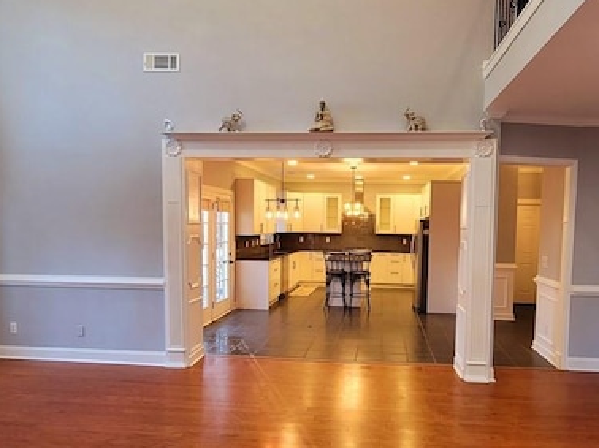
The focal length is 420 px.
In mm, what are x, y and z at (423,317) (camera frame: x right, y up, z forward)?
(2127, -1583, 6758)

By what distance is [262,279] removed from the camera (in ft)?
24.6

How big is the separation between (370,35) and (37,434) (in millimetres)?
4414

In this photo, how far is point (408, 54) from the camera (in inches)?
164

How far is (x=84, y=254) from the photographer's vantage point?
15.9ft

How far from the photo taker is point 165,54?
15.1 ft

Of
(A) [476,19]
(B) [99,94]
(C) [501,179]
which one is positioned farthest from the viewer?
(C) [501,179]

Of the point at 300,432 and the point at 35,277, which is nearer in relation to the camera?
the point at 300,432

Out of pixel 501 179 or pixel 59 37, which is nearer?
pixel 59 37

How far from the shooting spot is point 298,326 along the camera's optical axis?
6179mm

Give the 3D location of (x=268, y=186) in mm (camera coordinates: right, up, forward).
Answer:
(-558, 749, 8729)

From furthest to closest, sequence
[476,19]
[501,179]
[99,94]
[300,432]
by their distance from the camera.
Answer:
[501,179] > [99,94] > [476,19] > [300,432]

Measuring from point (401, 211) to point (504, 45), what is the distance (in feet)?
21.8

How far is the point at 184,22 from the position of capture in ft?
15.0

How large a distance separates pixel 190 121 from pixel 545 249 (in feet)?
14.1

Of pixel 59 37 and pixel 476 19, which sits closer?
pixel 476 19

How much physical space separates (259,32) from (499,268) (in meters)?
4.99

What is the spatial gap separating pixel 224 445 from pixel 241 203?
17.1 feet

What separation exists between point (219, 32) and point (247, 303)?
4534 millimetres

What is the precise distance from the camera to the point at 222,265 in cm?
717

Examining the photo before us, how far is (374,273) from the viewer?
9.83 meters

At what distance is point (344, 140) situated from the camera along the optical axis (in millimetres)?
4195

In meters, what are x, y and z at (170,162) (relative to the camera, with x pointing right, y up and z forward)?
(-1.29, 0.62, 4.54)
